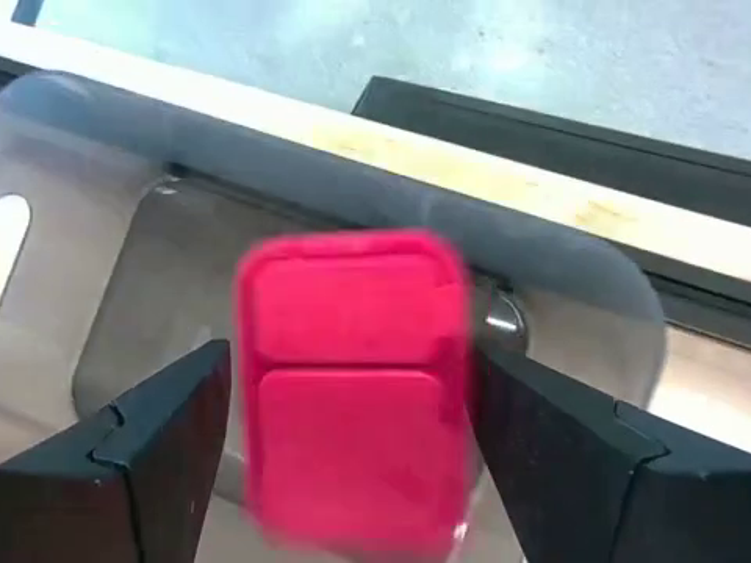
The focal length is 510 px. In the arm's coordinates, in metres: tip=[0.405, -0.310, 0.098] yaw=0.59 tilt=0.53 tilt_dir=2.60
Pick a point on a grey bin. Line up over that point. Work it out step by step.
Grey bin: at (154, 185)
Going straight down, the gripper lands at: (360, 367)
Gap right in the image ≈ -0.107 m
Gap up in the image ≈ 0.075 m
Image right, in the arm's axes = (cos(yaw), sin(yaw)) = (cos(0.59), sin(0.59)) = (0.831, 0.556)
Image up, in the arm's axes = (-sin(yaw), cos(yaw)) = (-0.556, 0.831)
Move = gap right × image right + gap up × image up = -0.107 × (0.831, 0.556) + 0.075 × (-0.556, 0.831) = (-0.131, 0.003) m
Goal = tip + move = (0.405, -0.310) + (-0.131, 0.003) = (0.274, -0.307) m
Length of the move = √((-0.131)² + 0.003²) = 0.131 m
Lined up before moving (within 0.02 m)? 0.131 ≥ 0.02, so no
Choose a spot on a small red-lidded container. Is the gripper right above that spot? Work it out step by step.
Small red-lidded container: at (352, 297)
Going straight down, the gripper lands at: (360, 367)
Gap right in the image ≈ 0.001 m
Gap up in the image ≈ 0.014 m
Image right, in the arm's axes = (cos(yaw), sin(yaw)) = (cos(0.59), sin(0.59)) = (0.831, 0.556)
Image up, in the arm's axes = (-sin(yaw), cos(yaw)) = (-0.556, 0.831)
Move = gap right × image right + gap up × image up = 0.001 × (0.831, 0.556) + 0.014 × (-0.556, 0.831) = (-0.007, 0.012) m
Goal = tip + move = (0.405, -0.310) + (-0.007, 0.012) = (0.398, -0.298) m
Length of the move = √((-0.007)² + 0.012²) = 0.014 m
Lined up (within 0.02 m)? 0.014 < 0.02, so yes
